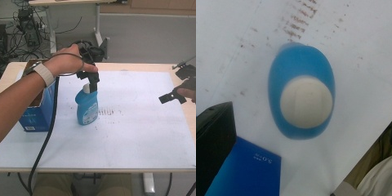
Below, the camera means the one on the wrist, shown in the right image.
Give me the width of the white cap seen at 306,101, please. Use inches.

1.3in

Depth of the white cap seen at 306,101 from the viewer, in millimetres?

100mm

